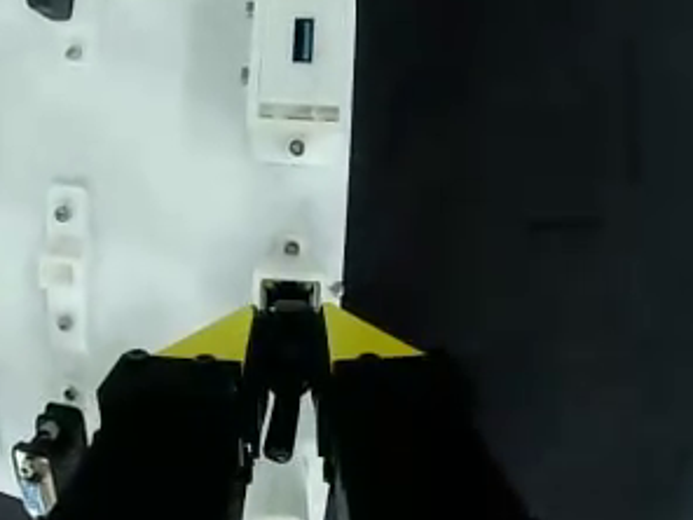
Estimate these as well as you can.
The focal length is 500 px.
Question: Now find how far the point at (504, 338) is from the point at (361, 244). Give it in cm.
Answer: About 6.6 centimetres.

Question: closer to camera: the point at (305, 29) or the point at (371, 1)?
Answer: The point at (305, 29).

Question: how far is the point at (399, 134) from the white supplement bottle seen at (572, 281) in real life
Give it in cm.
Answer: I don't see a white supplement bottle.

Question: Calculate the distance from the point at (396, 251) to the small socket seen at (289, 286). Give it in cm.
Answer: About 4.2 centimetres.

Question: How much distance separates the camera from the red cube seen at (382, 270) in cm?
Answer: There isn't a red cube in this view.

